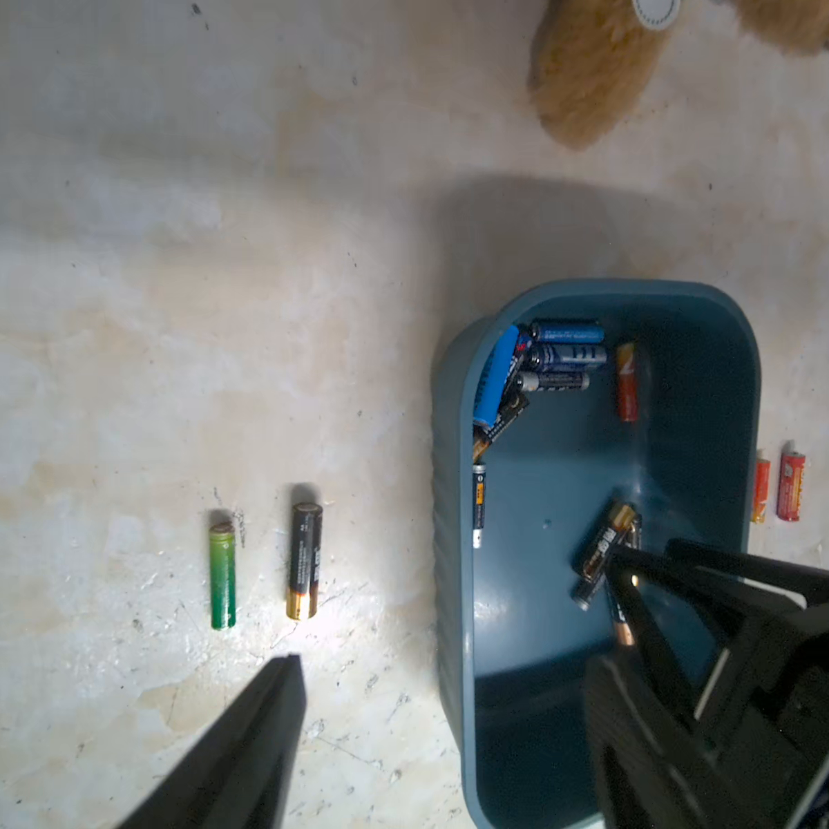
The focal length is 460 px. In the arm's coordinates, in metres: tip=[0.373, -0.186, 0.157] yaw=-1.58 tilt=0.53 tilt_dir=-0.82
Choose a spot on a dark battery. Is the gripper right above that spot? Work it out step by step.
Dark battery: at (305, 516)
Spot straight below the gripper: (341, 495)
Error right in the picture ≈ -0.018 m
Error up in the picture ≈ -0.004 m
Picture right, in the arm's axes = (cos(yaw), sin(yaw)) = (cos(-1.58), sin(-1.58)) = (-0.009, -1.000)
Picture up, in the arm's axes = (-sin(yaw), cos(yaw)) = (1.000, -0.009)
Move = error right × picture right + error up × picture up = -0.018 × (-0.009, -1.000) + (-0.004) × (1.000, -0.009) = (-0.004, 0.018) m
Target = tip + move = (0.373, -0.186) + (-0.004, 0.018) = (0.369, -0.168) m
Distance to move = √((-0.004)² + 0.018²) = 0.018 m
Lined up (within 0.02 m)? 0.018 < 0.02, so yes
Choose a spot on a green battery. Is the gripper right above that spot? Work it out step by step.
Green battery: at (222, 533)
Spot straight below the gripper: (341, 495)
Error right in the picture ≈ -0.051 m
Error up in the picture ≈ -0.008 m
Picture right, in the arm's axes = (cos(yaw), sin(yaw)) = (cos(-1.58), sin(-1.58)) = (-0.009, -1.000)
Picture up, in the arm's axes = (-sin(yaw), cos(yaw)) = (1.000, -0.009)
Move = error right × picture right + error up × picture up = -0.051 × (-0.009, -1.000) + (-0.008) × (1.000, -0.009) = (-0.008, 0.051) m
Target = tip + move = (0.373, -0.186) + (-0.008, 0.051) = (0.365, -0.135) m
Distance to move = √((-0.008)² + 0.051²) = 0.052 m
Lined up (within 0.02 m)? 0.052 ≥ 0.02, so no
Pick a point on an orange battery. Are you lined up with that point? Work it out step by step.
Orange battery: at (794, 461)
Spot straight below the gripper: (341, 495)
Error right in the picture ≈ 0.325 m
Error up in the picture ≈ -0.010 m (measured parallel to the ground, though from here the point appears above the landing spot)
Picture right, in the arm's axes = (cos(yaw), sin(yaw)) = (cos(-1.58), sin(-1.58)) = (-0.009, -1.000)
Picture up, in the arm's axes = (-sin(yaw), cos(yaw)) = (1.000, -0.009)
Move = error right × picture right + error up × picture up = 0.325 × (-0.009, -1.000) + (-0.010) × (1.000, -0.009) = (-0.013, -0.325) m
Target = tip + move = (0.373, -0.186) + (-0.013, -0.325) = (0.360, -0.511) m
Distance to move = √((-0.013)² + (-0.325)²) = 0.325 m
Lined up (within 0.02 m)? 0.325 ≥ 0.02, so no
